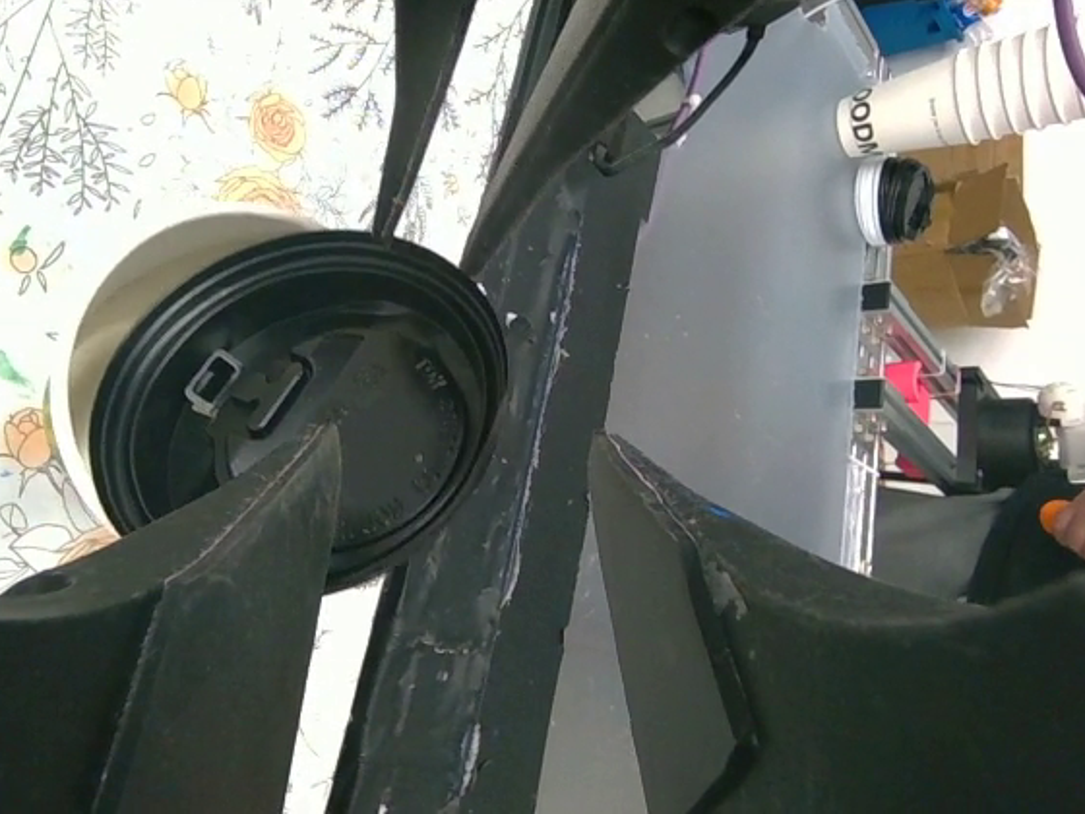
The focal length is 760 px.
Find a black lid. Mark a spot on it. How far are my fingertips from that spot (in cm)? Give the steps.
Where the fingertips would meet: at (464, 448), depth: about 14.9 cm
Black lid: at (355, 330), depth: about 18.5 cm
Forward = object depth - fingertip depth = 18.5 - 14.9 = 3.6 cm
Right of the fingertips: about -2.7 cm
Down from the fingertips: about -2.4 cm
Distance = sqrt(forward^2 + right^2 + down^2) = sqrt(3.6^2 + (-2.7)^2 + (-2.4)^2) = 5.1 cm
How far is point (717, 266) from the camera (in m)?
0.57
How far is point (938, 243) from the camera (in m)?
1.86
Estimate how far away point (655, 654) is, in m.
0.10
